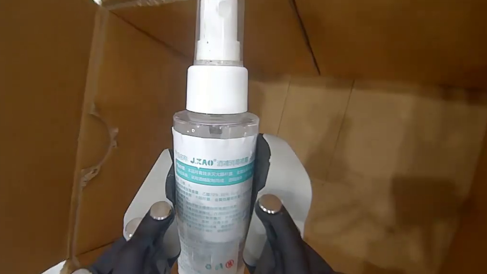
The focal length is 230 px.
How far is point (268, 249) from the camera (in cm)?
7.5
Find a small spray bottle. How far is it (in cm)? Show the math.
Position in the image: (217, 132)
Edges: (173, 139), (255, 144)
Span in the image = sqrt((255 - 173)^2 + (144 - 139)^2) = 82 px
Real span ≈ 3.5 cm
Distance from the camera = focal length * real span / span in the image = 230 * 3.5 / 82 = 9.8 cm
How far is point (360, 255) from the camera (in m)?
0.218
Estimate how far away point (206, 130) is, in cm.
9.1
